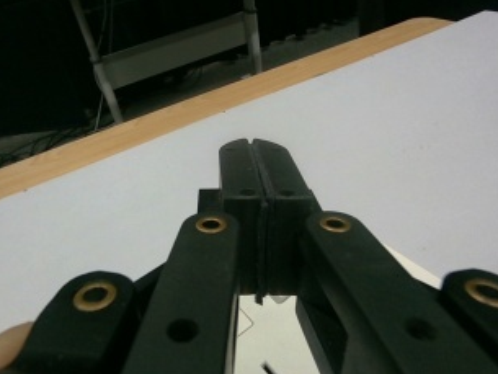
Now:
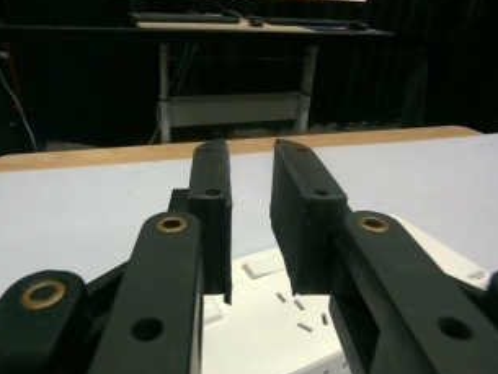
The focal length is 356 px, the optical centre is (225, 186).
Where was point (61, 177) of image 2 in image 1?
out of view
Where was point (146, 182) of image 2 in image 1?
[9, 234]
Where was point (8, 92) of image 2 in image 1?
out of view
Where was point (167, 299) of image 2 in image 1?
on the gripper
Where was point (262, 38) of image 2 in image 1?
out of view
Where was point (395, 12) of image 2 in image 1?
out of view
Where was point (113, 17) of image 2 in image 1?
out of view
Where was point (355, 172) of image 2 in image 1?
[290, 134]
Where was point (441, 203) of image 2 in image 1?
[407, 157]
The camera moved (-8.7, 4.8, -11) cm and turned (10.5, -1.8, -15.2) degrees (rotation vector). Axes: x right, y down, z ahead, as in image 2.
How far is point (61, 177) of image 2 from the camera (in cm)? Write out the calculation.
In image 1: out of view, so can't triangulate
Estimated depth ≈ 38.9 cm
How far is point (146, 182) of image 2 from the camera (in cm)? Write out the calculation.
In image 1: (9, 234)
Lens distortion: small
Without the rotation = (9, 234) rotated by (-10.5, 1.8, 15.2) degrees = (5, 242)
Shift in x = 5 − 146 = -141 px
Pixels from centre = 5 − 225 = -220 px
Depth = (focal length × move right − pixels from centre × move ahead) / shift = (356 × (-8.7) − (-220) × (-11)) / (-141) = (-3097.2 − 2420) / (-141) = -5517.2 / (-141) = 39.1 cm
